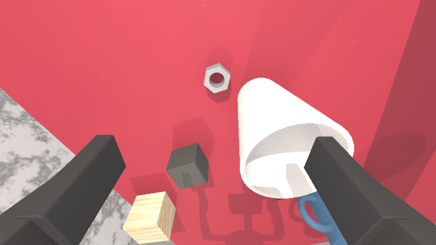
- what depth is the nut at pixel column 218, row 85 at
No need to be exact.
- approx. 7 inches
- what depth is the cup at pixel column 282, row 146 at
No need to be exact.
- approx. 6 inches
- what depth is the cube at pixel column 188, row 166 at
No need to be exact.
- approx. 8 inches
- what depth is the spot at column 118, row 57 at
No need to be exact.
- approx. 7 inches
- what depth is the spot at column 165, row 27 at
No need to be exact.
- approx. 6 inches
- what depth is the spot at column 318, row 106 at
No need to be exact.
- approx. 8 inches
